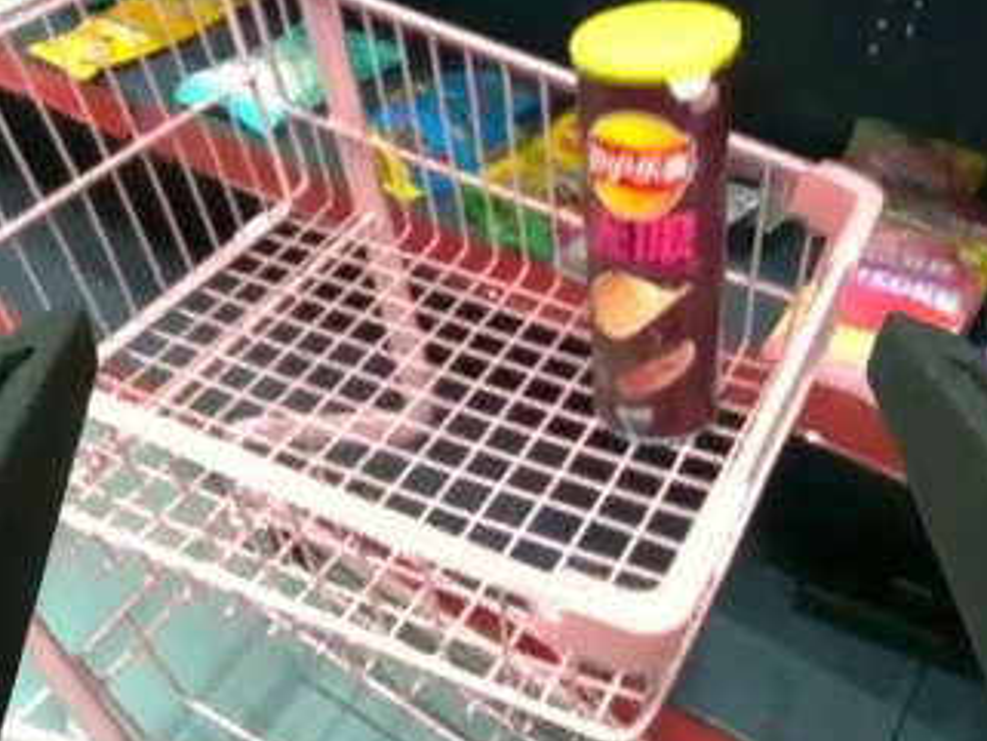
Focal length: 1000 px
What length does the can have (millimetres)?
Around 217 mm, longest side.
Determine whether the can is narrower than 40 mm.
no
